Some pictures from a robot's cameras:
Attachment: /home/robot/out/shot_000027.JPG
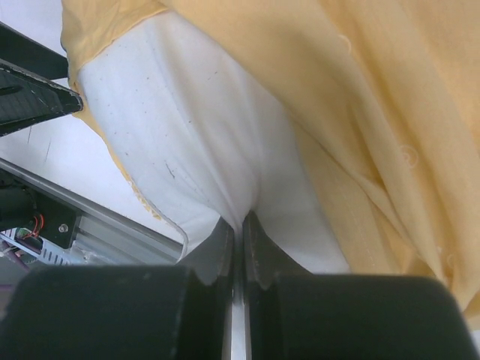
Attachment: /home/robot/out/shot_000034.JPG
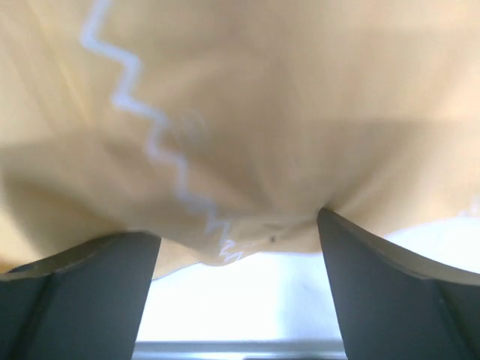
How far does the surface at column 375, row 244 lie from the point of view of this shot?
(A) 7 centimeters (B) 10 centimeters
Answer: B
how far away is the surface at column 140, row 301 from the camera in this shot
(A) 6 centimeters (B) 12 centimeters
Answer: B
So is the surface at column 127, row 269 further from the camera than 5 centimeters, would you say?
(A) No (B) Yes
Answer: B
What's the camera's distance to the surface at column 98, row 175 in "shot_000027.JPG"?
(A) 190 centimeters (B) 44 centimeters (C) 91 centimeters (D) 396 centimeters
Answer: B
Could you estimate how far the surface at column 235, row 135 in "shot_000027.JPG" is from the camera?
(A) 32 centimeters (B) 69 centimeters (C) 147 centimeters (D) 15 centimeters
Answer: D
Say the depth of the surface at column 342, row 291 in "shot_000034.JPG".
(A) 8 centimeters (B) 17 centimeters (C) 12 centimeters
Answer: C
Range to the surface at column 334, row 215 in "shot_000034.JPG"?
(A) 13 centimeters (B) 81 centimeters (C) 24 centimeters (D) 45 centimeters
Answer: A
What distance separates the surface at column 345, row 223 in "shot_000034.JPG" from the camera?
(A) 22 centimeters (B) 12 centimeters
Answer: B
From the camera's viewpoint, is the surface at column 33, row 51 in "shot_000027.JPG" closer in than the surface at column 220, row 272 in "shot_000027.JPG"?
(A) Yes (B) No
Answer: B
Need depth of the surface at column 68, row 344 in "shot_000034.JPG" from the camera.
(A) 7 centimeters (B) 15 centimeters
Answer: A
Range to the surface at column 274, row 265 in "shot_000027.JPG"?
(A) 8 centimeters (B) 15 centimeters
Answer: A
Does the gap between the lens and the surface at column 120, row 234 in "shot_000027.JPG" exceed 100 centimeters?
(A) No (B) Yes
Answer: A
